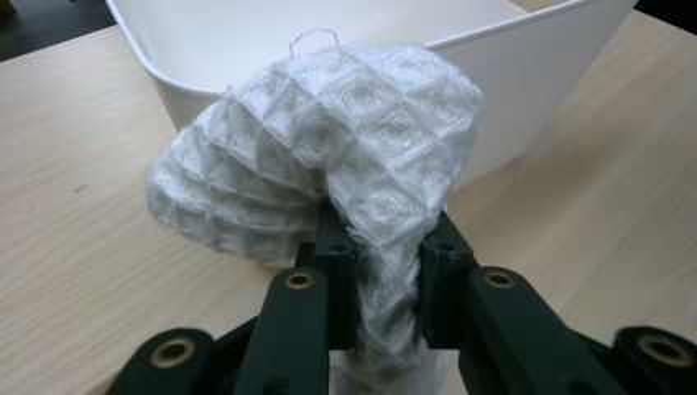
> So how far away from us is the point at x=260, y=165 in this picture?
3.6 inches
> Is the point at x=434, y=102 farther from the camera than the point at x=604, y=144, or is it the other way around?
the point at x=604, y=144
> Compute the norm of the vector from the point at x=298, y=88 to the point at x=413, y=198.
1.5 inches
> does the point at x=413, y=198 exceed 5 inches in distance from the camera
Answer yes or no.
no
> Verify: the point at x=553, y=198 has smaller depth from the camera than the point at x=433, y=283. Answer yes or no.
no
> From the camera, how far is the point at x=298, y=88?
3.3 inches
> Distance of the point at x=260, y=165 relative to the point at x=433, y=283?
2.0 inches
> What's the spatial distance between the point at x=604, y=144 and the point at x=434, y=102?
12.1 inches
